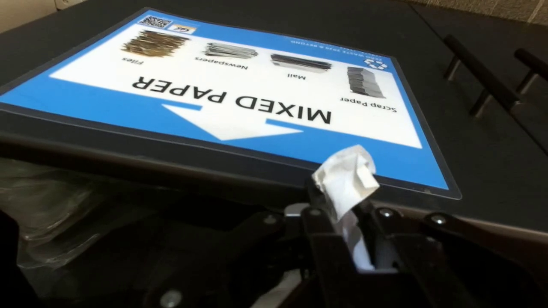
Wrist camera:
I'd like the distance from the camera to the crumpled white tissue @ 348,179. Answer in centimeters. 14.8 centimeters
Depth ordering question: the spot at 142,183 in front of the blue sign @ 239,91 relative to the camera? yes
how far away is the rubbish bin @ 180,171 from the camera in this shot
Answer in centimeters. 17.0 centimeters
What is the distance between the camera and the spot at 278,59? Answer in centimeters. 29.1 centimeters
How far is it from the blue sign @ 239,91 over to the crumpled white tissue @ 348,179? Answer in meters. 0.120 meters
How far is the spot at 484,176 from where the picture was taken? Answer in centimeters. 19.9 centimeters
